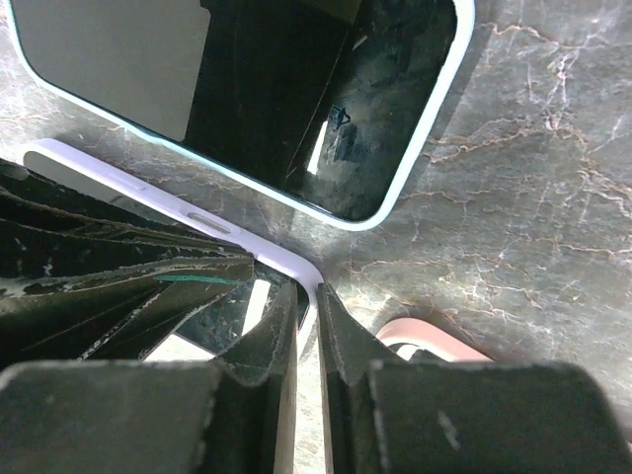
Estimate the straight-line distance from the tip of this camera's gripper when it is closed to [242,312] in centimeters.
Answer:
3.8

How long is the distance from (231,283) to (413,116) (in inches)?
3.26

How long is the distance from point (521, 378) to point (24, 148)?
0.205m

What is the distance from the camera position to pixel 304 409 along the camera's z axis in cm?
20.7

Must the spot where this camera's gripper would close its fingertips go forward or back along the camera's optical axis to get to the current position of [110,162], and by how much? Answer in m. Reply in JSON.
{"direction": "forward", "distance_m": 0.021}

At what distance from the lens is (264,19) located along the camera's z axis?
103 mm

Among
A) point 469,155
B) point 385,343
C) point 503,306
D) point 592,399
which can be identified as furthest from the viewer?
point 503,306

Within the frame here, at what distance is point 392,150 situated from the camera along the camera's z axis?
107 mm

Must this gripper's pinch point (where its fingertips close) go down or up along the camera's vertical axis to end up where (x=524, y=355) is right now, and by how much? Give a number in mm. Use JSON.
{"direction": "down", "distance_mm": 21}

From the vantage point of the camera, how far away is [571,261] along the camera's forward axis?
4.52 inches

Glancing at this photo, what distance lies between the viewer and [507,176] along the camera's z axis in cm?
11.0

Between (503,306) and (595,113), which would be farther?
(503,306)

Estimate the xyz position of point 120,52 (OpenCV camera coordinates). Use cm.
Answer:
(-6.4, -6.1, 12.6)

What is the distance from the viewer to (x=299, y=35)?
0.333 ft

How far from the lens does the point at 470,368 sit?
0.034 meters

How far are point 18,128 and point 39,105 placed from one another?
2.5 cm

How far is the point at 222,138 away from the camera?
0.127 m

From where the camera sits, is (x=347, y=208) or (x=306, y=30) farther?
(x=347, y=208)

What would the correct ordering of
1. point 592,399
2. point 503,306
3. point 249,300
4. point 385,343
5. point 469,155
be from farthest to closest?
point 249,300
point 503,306
point 469,155
point 385,343
point 592,399

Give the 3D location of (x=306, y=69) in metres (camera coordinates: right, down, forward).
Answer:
(-0.002, -0.046, 0.105)

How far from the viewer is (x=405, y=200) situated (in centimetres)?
12.6

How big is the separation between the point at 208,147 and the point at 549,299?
0.403ft

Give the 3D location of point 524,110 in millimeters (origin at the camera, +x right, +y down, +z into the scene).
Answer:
(55, -33, 100)

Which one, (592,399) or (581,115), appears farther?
(581,115)

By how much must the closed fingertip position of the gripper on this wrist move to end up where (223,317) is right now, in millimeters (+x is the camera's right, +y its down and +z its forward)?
(-39, 15, 27)

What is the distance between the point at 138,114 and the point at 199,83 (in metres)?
0.031

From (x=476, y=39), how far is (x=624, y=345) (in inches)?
4.14
